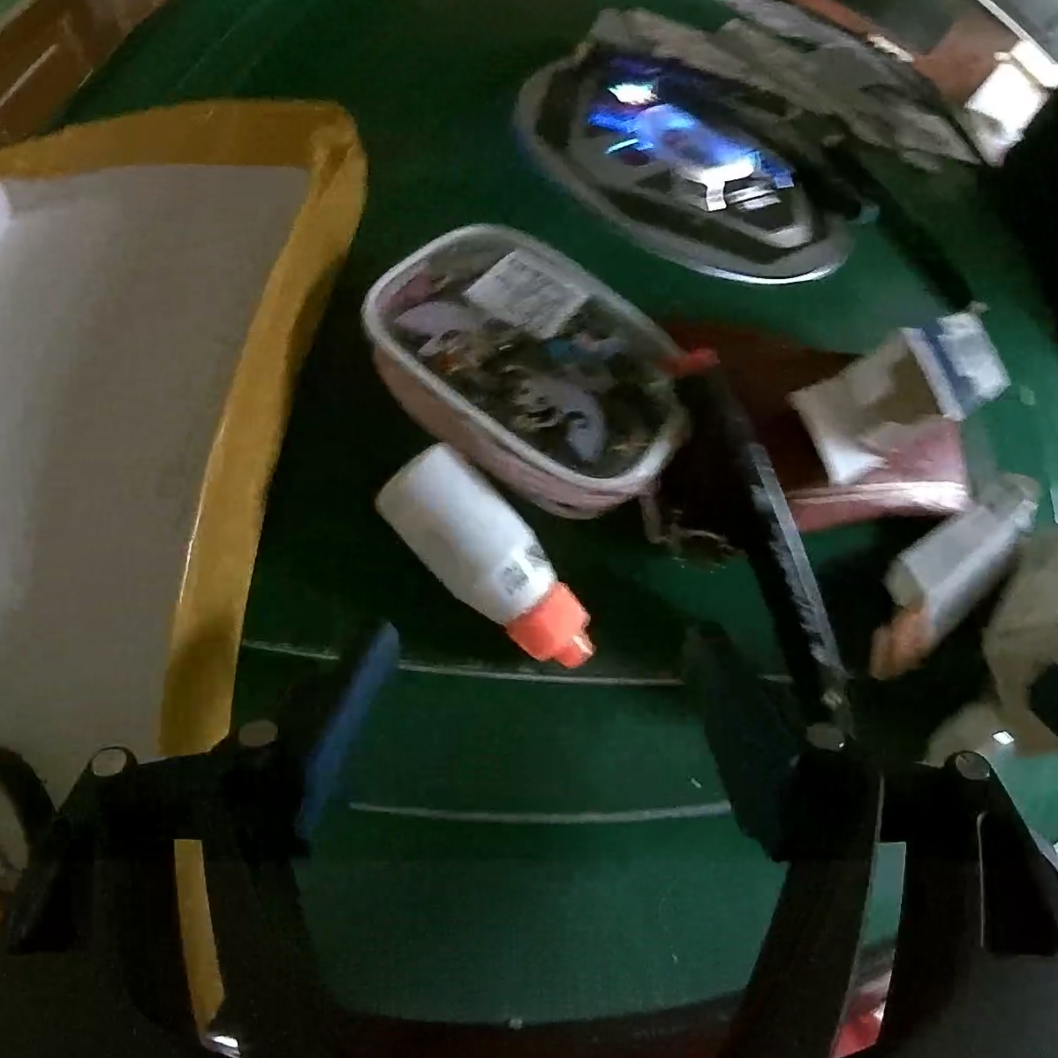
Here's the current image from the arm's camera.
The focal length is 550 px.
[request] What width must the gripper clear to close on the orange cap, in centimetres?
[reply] Around 1.9 centimetres
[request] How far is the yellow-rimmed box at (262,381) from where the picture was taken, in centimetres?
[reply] Around 13.6 centimetres
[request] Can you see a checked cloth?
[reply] No
